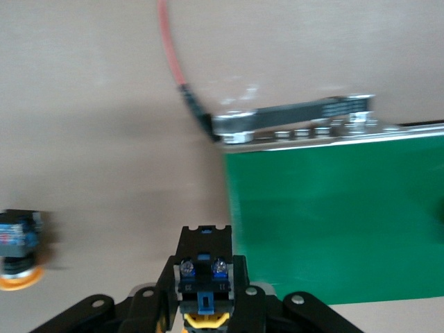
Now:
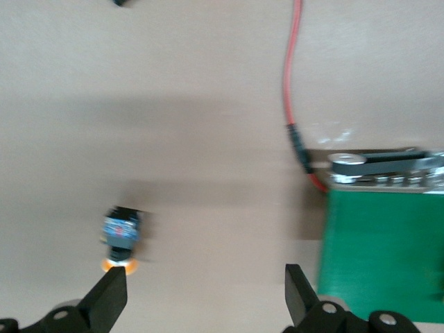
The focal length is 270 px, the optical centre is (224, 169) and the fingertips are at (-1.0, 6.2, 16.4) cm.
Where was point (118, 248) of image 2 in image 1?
[10, 258]
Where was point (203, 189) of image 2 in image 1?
[103, 176]
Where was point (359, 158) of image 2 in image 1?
[248, 111]
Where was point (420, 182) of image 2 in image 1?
[330, 132]
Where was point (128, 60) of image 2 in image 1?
out of view
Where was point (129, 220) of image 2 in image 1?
[15, 223]
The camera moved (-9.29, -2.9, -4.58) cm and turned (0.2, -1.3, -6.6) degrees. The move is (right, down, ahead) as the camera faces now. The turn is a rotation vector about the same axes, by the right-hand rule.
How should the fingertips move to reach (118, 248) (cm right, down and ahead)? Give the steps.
Same point in image 1: (10, 258)
Lens distortion: small
Without the rotation = (10, 258) rotated by (-0.2, 1.3, 6.6) degrees = (11, 233)
Disparity in x = 11 - 118 = -107 px
Pixels from centre = 11 - 224 = -213 px
Depth = (focal length * move right - pixels from centre * move ahead) / disparity = (270 * (-9.29) - (-213) * (-4.58)) / (-107) = (-2508.3 - 975.54) / (-107) = -3483.84 / (-107) = 32.6 cm
Right of the camera = (x - centre x) * depth / focal length = (118 - 224) * 32.6 / 270 = -12.8 cm
Down from the camera = (y - centre y) * depth / focal length = (248 - 169) * 32.6 / 270 = 9.5 cm
From the fingertips = (right, down, depth) - fingertips = (-12.8, 9.5, 32.6) - (-1.0, 6.2, 16.4) = (-11.8, 3.3, 16.2) cm
If I closed now, would that point be between the fingertips? no
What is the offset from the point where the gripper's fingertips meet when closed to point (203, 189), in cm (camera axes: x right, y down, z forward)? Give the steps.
Same point in image 1: (103, 176)
Lens distortion: small
Without the rotation = (103, 176) rotated by (-0.2, 1.3, 6.6) degrees = (110, 163)
Disparity in x = 110 - 203 = -93 px
Pixels from centre = 110 - 224 = -114 px
Depth = (focal length * move right - pixels from centre * move ahead) / disparity = (270 * (-9.29) - (-114) * (-4.58)) / (-93) = (-2508.3 - 522.12) / (-93) = -3030.42 / (-93) = 32.6 cm
Right of the camera = (x - centre x) * depth / focal length = (203 - 224) * 32.6 / 270 = -2.5 cm
Down from the camera = (y - centre y) * depth / focal length = (189 - 169) * 32.6 / 270 = 2.4 cm
From the fingertips = (right, down, depth) - fingertips = (-2.5, 2.4, 32.6) - (-1.0, 6.2, 16.4) = (-1.5, -3.8, 16.2) cm
If I closed now, would that point be between the fingertips? no
